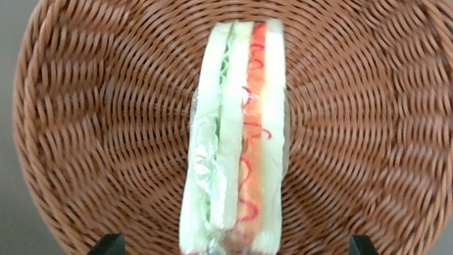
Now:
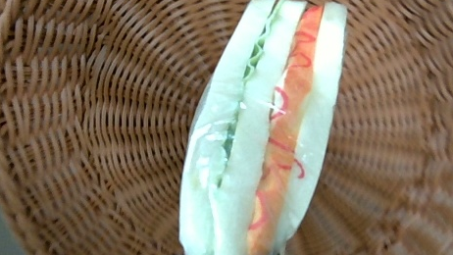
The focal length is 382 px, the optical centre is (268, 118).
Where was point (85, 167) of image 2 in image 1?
[112, 182]
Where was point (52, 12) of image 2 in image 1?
[68, 54]
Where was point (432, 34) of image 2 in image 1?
[379, 19]
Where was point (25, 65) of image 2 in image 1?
[52, 101]
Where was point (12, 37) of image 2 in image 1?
[40, 79]
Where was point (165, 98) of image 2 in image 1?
[171, 110]
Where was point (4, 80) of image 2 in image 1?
[38, 116]
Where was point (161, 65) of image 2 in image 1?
[163, 83]
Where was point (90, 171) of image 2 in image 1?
[116, 185]
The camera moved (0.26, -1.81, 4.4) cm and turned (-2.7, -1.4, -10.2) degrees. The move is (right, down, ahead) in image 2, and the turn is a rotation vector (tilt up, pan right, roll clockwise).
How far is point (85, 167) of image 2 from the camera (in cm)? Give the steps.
Same point in image 1: (112, 182)
Lens distortion: small
With the camera's turn undone = (112, 182) rotated by (2.7, 1.4, 10.2) degrees = (116, 136)
Parallax in x = 116 - 85 = 31 px
Pixels from centre = 116 - 268 = -152 px
Depth = (focal length · move right - pixels from centre · move ahead) / parallax = (382 · 0.26 - (-152) · 4.4) / 31 = (99.32 - (-668.8)) / 31 = 768.12 / 31 = 24.8 cm
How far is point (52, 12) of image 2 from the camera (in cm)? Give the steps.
Same point in image 1: (68, 54)
Lens distortion: small
With the camera's turn undone = (68, 54) rotated by (2.7, 1.4, 10.2) degrees = (94, 3)
Parallax in x = 94 - 52 = 42 px
Pixels from centre = 94 - 268 = -174 px
Depth = (focal length · move right - pixels from centre · move ahead) / parallax = (382 · 0.26 - (-174) · 4.4) / 42 = (99.32 - (-765.6)) / 42 = 864.92 / 42 = 20.6 cm
